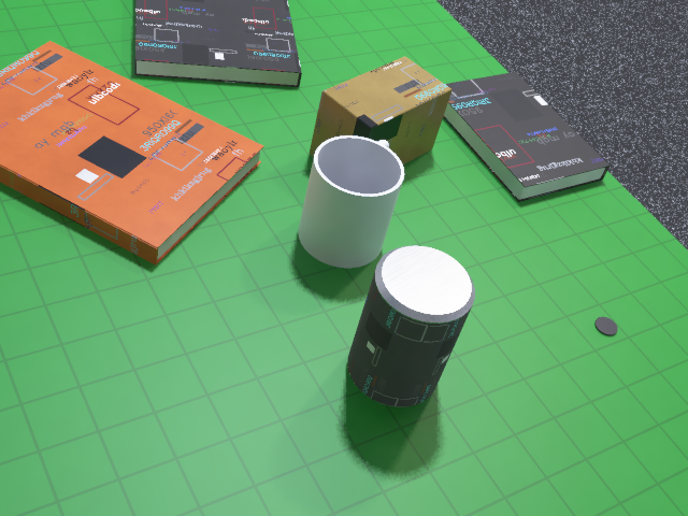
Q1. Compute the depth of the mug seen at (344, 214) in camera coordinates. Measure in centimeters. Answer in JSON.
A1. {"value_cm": 73.6}

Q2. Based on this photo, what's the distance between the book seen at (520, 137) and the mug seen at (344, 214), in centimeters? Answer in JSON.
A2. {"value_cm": 28.6}

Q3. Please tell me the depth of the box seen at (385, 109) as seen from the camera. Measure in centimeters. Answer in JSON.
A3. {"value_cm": 82.4}

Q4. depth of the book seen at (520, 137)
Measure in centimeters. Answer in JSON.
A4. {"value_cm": 93.3}

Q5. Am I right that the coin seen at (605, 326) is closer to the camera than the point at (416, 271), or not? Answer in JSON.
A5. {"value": false}

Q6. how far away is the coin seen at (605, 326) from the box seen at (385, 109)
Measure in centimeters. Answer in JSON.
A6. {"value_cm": 28.1}

